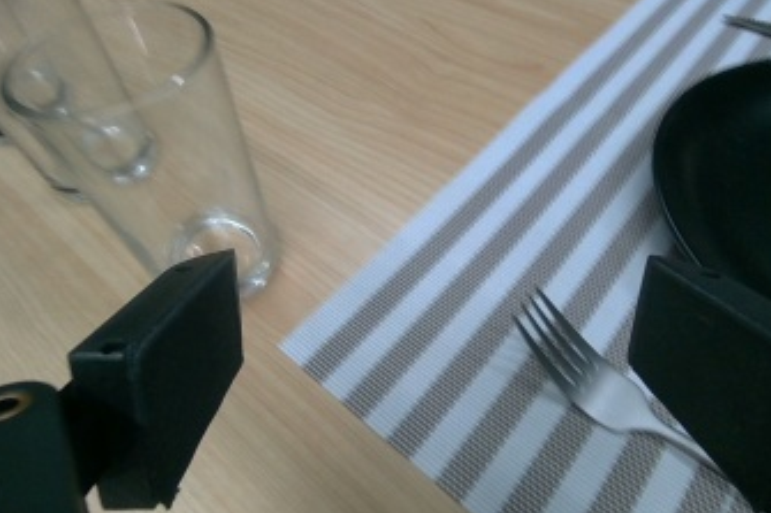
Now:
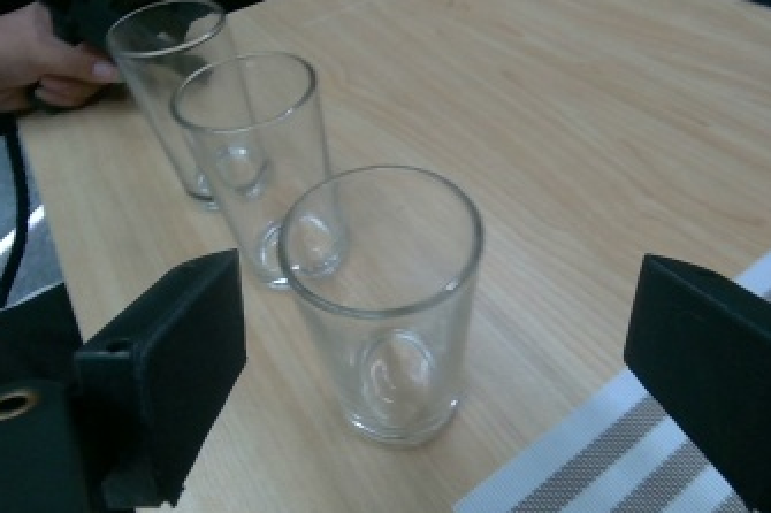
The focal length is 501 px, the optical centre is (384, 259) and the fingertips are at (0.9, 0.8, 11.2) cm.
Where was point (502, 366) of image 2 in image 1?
[318, 222]
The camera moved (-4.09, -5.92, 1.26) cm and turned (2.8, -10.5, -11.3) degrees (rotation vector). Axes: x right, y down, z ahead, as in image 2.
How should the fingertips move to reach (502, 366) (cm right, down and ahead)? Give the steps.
Match in image 1: (318, 222)
Lens distortion: small
With the camera's turn undone = (318, 222) rotated by (-2.8, 10.5, 11.3) degrees = (416, 244)
Disparity in y = 244 - 366 = -122 px
Pixels from centre = 244 - 259 = -15 px
Depth = (focal length · move down - pixels from centre · move ahead) / disparity = (501 · (-5.92) - (-15) · 1.26) / (-122) = (-2965.92 - (-18.9)) / (-122) = -2947.02 / (-122) = 24.2 cm
Right of the camera = (x - centre x) · depth / focal length = (502 - 384) · 24.2 / 501 = 5.7 cm
Down from the camera = (y - centre y) · depth / focal length = (366 - 259) · 24.2 / 501 = 5.2 cm
From the fingertips = (right, down, depth) - fingertips = (5.7, 5.2, 24.2) - (0.9, 0.8, 11.2) = (4.8, 4.4, 13.0) cm
Between the fingers? no
